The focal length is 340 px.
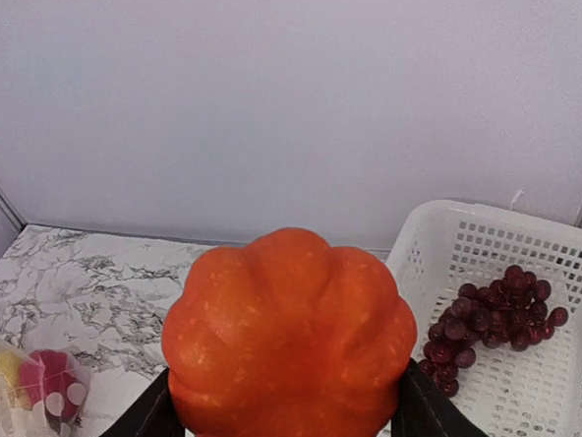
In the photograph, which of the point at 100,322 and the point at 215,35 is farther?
the point at 100,322

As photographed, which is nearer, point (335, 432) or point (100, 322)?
point (335, 432)

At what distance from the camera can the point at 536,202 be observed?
1.057ft

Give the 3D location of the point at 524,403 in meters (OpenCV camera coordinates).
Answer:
(0.229, 0.180, 0.243)

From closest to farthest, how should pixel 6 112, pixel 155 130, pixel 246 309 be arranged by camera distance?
pixel 246 309 < pixel 155 130 < pixel 6 112

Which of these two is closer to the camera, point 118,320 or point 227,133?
point 227,133

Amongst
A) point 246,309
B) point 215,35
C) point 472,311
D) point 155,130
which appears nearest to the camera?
point 246,309

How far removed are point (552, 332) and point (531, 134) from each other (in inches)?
7.89

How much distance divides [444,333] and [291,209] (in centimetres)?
24.6

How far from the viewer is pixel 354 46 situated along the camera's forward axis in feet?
0.908

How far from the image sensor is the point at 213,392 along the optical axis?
6.8 cm

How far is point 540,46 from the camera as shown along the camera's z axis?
0.716ft

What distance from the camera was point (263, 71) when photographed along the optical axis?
0.317 m

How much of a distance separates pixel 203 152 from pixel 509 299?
1.268 feet

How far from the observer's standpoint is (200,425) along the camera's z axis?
0.070 metres

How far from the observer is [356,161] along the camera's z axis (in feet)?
1.192

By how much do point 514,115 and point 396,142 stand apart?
0.418ft

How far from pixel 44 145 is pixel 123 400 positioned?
45.9 cm

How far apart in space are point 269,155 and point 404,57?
188 mm

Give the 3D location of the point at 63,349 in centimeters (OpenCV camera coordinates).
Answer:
(-33.9, 19.9, 40.3)

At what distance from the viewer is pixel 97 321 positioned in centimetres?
43.4

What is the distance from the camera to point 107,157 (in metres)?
0.469

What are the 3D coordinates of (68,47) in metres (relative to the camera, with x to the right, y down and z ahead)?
(-0.292, -0.225, 0.340)
